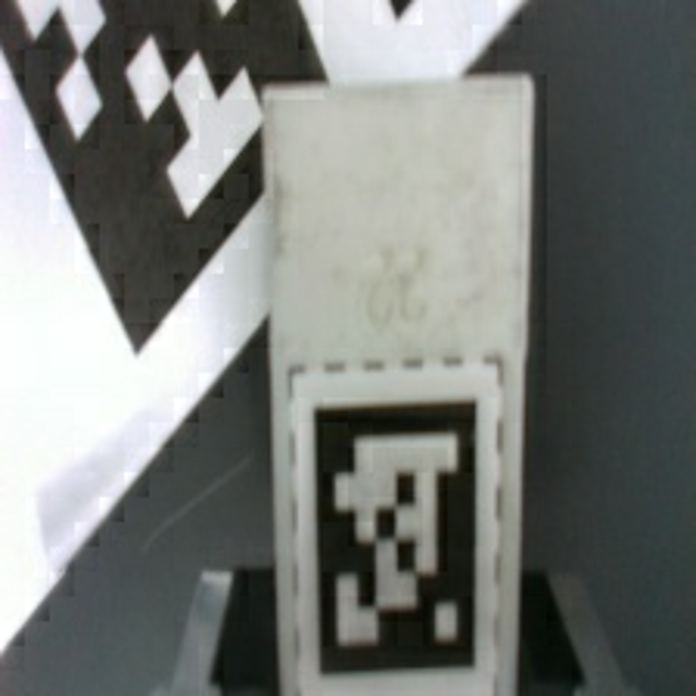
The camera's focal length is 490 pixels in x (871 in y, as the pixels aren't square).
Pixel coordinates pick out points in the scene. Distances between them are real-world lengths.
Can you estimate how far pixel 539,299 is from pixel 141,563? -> 84 millimetres
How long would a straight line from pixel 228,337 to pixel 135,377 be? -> 19 millimetres
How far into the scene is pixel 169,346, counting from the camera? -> 95 millimetres
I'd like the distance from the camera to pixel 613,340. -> 93 millimetres
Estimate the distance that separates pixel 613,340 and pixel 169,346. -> 85 millimetres
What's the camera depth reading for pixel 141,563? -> 101 millimetres
